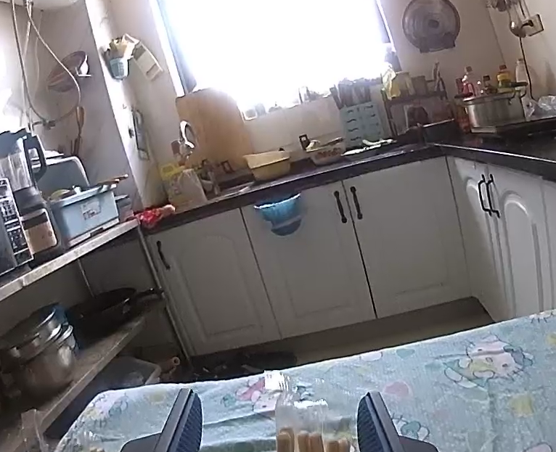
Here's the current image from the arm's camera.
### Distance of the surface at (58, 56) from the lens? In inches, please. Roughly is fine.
76

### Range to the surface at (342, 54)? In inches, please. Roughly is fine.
87

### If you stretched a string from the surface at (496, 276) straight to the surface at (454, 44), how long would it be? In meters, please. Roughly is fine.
1.27

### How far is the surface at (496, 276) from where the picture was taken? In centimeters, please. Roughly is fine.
133

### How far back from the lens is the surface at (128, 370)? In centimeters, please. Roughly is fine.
148

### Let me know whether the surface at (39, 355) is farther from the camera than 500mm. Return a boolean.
True

